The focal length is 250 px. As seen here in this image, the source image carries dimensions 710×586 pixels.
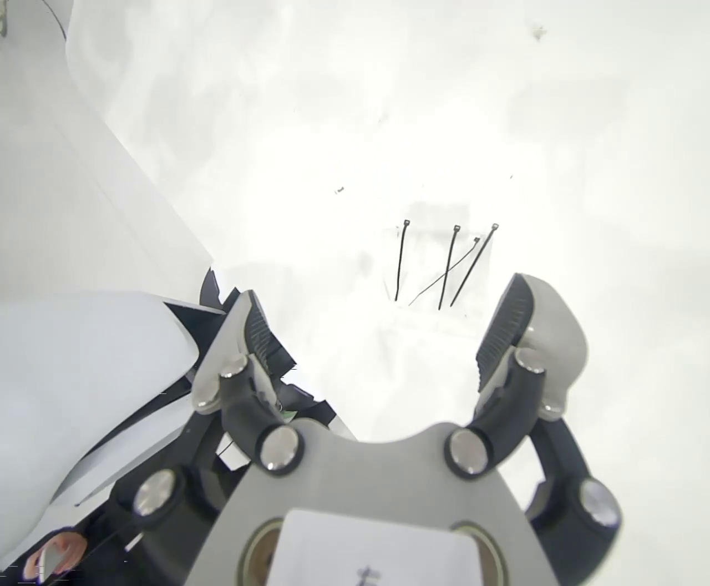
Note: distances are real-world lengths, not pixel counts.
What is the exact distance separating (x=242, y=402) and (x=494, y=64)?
28.4cm

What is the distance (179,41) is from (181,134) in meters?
0.10

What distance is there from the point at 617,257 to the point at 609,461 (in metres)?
0.19

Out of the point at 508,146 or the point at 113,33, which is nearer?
the point at 508,146

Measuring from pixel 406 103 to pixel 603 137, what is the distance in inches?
6.41

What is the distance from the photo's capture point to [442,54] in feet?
0.71

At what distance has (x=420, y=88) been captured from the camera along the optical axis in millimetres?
226

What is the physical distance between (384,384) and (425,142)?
0.27 metres

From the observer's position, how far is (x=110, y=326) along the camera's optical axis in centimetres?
30.5

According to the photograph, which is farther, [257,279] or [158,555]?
[257,279]

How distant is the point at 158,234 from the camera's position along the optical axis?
4.815 feet

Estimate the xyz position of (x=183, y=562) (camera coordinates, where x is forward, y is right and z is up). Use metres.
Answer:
(0.052, -0.041, -0.061)

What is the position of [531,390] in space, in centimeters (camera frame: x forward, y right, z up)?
(6.9, 4.3, -3.3)

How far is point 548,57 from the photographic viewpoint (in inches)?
7.59

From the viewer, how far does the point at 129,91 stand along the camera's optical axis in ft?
1.11

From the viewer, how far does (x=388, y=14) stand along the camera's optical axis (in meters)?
0.22

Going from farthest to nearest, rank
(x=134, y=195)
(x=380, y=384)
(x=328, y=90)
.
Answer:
(x=134, y=195), (x=380, y=384), (x=328, y=90)

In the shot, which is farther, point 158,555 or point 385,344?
point 385,344

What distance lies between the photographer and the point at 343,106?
0.25m

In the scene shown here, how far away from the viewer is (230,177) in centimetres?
31.4

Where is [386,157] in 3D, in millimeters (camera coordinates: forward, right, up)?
(247, 11, 117)

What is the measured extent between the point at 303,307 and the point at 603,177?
32.1 cm

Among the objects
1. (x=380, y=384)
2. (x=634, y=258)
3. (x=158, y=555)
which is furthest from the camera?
(x=380, y=384)
